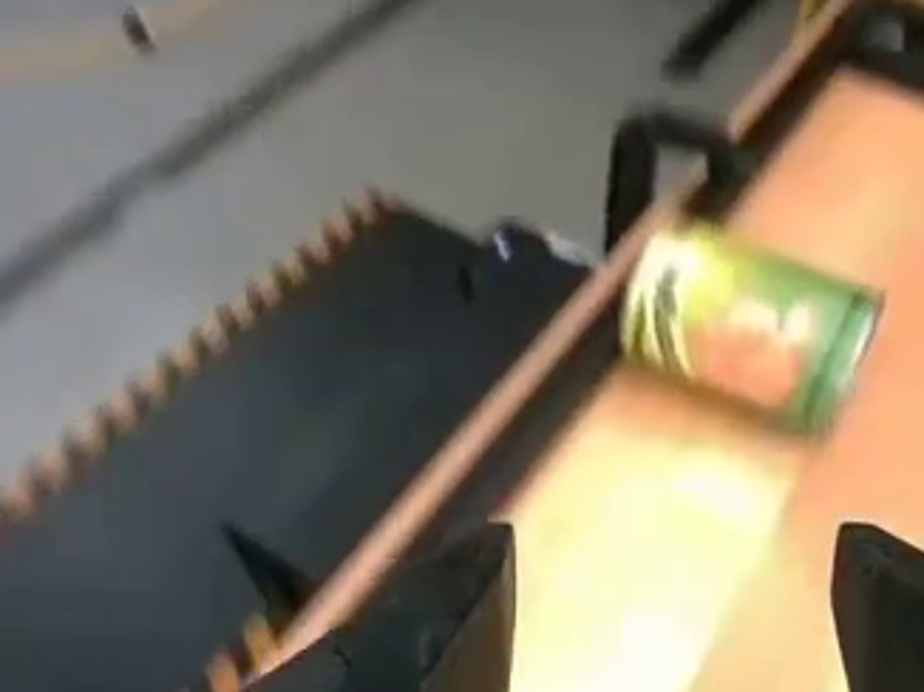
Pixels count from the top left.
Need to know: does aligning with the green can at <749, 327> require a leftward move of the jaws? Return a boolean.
False

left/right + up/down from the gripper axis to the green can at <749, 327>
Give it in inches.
right 2.3; down 1.9

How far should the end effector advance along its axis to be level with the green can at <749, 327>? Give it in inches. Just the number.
10.9

